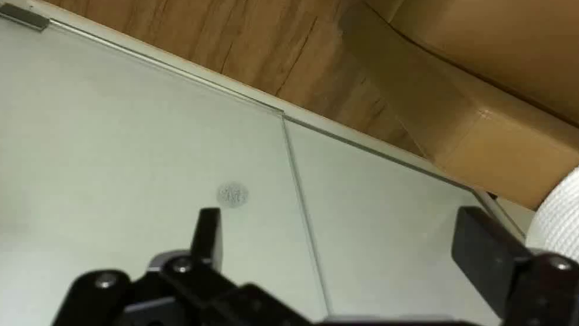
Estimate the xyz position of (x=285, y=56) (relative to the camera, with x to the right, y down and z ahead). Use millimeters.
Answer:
(-13, -292, 1200)

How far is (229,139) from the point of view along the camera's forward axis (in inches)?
41.52

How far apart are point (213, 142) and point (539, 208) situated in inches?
25.91

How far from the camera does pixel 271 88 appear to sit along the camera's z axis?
1249mm

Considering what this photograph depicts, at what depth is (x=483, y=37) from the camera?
2.424 ft

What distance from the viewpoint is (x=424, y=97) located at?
68.3 cm

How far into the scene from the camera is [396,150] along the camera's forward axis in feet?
4.677

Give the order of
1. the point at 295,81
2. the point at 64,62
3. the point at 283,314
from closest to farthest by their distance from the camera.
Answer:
1. the point at 283,314
2. the point at 64,62
3. the point at 295,81

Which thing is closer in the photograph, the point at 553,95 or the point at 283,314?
the point at 283,314

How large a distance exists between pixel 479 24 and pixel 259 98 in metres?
0.658

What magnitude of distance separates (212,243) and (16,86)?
0.881 meters

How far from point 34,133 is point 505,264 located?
31.99 inches

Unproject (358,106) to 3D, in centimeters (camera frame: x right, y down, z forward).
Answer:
(20.3, -16.6, 131.5)

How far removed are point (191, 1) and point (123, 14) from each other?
0.176m

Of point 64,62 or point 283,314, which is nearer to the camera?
point 283,314

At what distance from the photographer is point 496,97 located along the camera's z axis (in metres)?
0.677

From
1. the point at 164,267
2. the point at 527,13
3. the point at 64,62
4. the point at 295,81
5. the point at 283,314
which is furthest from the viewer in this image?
the point at 295,81

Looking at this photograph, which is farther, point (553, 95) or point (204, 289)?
point (553, 95)

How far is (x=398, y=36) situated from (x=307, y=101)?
1.546ft

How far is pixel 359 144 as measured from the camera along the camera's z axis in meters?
1.379

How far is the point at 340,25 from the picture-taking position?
46.09 inches

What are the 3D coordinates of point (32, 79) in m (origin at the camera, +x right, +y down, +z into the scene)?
(-0.529, -0.172, 0.864)

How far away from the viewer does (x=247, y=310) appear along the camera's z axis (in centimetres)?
9.0
